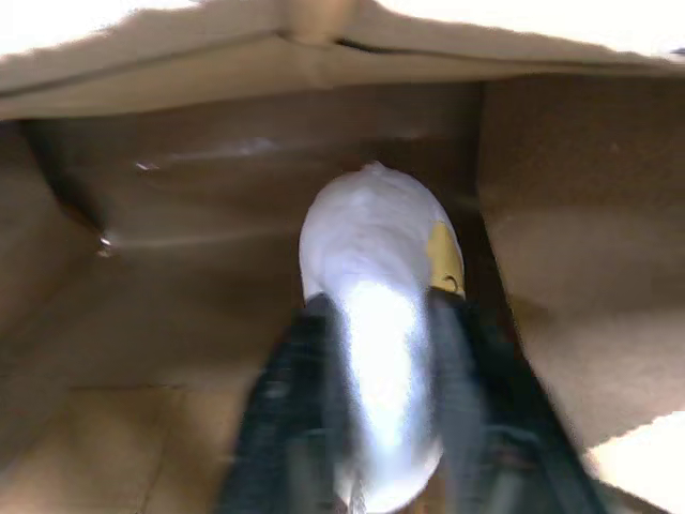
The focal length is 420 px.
Estimate depth: the white fried-egg plush at (368, 245). I need it in inches. Answer in JSON. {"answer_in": 3.8}
Is the spot at pixel (501, 429) nearer to the point the photo was taken from than the spot at pixel (328, 203)? Answer in JSON. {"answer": true}
Find the distance between the spot at pixel (420, 341) and the camera. I need it in inches. Answer in JSON. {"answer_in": 3.2}
